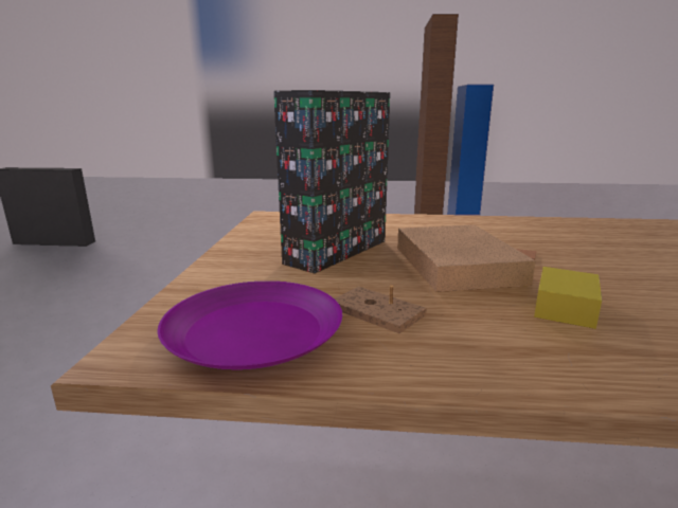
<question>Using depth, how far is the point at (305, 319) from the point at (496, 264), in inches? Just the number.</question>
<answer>10.4</answer>
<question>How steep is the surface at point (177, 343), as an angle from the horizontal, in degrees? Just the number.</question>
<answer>34</answer>
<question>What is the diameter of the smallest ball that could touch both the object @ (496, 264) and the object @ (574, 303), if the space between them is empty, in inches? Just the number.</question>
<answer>0.7</answer>
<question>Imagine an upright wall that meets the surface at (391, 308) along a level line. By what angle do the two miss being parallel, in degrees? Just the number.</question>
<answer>89</answer>
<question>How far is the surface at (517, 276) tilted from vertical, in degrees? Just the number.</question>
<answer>0</answer>
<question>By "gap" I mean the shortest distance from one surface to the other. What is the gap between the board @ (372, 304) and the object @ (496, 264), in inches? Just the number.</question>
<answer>2.6</answer>
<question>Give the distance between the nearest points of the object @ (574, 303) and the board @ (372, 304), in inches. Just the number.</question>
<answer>4.9</answer>
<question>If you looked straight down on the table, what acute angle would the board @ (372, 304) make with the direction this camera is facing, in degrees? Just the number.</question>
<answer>50</answer>
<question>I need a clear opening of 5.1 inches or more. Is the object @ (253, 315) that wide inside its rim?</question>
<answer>Yep.</answer>
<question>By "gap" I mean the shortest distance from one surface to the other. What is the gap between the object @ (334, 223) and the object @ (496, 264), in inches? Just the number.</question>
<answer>1.4</answer>
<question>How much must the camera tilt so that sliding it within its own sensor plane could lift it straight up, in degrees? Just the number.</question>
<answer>19</answer>
